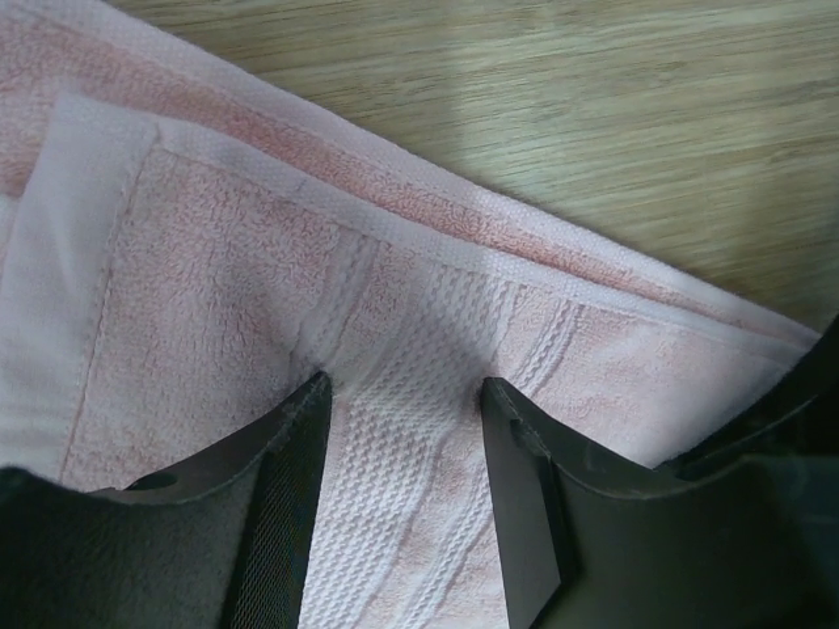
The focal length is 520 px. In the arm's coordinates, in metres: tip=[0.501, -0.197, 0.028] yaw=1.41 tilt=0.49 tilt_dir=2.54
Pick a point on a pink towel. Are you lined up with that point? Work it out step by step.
Pink towel: pixel (216, 243)
Spot straight below the gripper: (409, 380)
Error right in the picture ≈ -0.047 m
Error up in the picture ≈ 0.043 m
Picture right, in the arm's axes = (cos(yaw), sin(yaw)) = (cos(1.41), sin(1.41)) = (0.160, 0.987)
Picture up, in the arm's axes = (-sin(yaw), cos(yaw)) = (-0.987, 0.160)
Move = error right × picture right + error up × picture up = -0.047 × (0.160, 0.987) + 0.043 × (-0.987, 0.160) = (-0.050, -0.040) m
Target = tip + move = (0.501, -0.197) + (-0.050, -0.040) = (0.451, -0.237) m
Length of the move = √((-0.050)² + (-0.040)²) = 0.064 m
Lined up (within 0.02 m)? 0.064 ≥ 0.02, so no
